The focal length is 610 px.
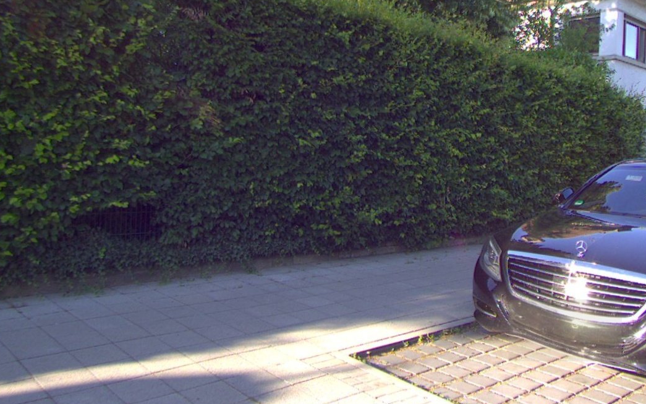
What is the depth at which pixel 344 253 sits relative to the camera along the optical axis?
25.4 ft

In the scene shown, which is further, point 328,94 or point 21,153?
point 328,94

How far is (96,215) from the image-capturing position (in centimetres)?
598

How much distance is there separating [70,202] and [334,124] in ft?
9.89

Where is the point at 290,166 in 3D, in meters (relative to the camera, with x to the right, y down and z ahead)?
(-0.36, -0.37, 6.71)

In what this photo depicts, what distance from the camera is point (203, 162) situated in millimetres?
6095

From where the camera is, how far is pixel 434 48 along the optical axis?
777 cm

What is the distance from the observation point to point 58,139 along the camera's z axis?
512cm

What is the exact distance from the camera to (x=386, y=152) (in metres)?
7.50

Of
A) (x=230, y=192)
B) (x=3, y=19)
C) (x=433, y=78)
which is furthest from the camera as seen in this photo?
(x=433, y=78)

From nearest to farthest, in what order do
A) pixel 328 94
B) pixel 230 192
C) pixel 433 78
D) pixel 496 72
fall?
pixel 230 192 < pixel 328 94 < pixel 433 78 < pixel 496 72

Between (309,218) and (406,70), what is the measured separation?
218 cm

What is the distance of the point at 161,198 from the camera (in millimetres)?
5971

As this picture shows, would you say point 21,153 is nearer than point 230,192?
Yes

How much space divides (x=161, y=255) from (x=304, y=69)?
2.47m

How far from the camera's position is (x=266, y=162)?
21.5 ft

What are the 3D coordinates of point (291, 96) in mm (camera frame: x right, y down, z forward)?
(-341, -1101, 6574)

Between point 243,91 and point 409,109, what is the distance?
227 cm

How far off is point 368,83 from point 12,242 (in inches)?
161

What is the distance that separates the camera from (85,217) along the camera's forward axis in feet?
19.2

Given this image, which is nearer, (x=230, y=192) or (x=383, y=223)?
(x=230, y=192)

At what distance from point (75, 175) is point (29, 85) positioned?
0.80 m

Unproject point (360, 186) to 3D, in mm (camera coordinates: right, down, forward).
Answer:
(461, -186, 7525)
